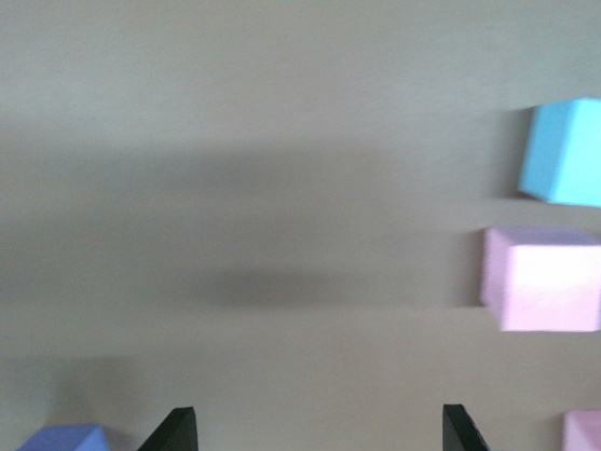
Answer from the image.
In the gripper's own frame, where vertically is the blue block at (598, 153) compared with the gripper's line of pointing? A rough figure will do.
4 in up.
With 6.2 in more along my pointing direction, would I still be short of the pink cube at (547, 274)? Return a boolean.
False
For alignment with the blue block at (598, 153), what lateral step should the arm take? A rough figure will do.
6 in to the right.
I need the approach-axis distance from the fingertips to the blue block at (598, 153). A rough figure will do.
4 in.
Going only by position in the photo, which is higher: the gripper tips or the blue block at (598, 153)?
The blue block at (598, 153).
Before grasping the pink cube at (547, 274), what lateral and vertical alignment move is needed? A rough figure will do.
6 in to the right, 1 in up.
